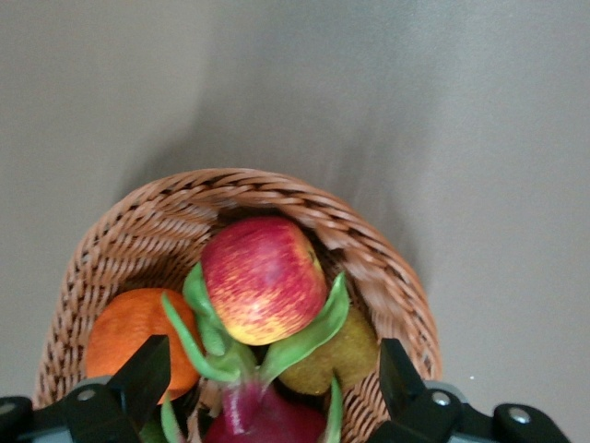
depth to the spot at (32, 63): 0.260m
measured depth of the spot at (284, 382): 0.225m
dist the spot at (397, 405) to the spot at (284, 382): 0.116m
the spot at (459, 245) camera distance: 0.252m
the spot at (459, 245) → the spot at (474, 219) length: 0.020m
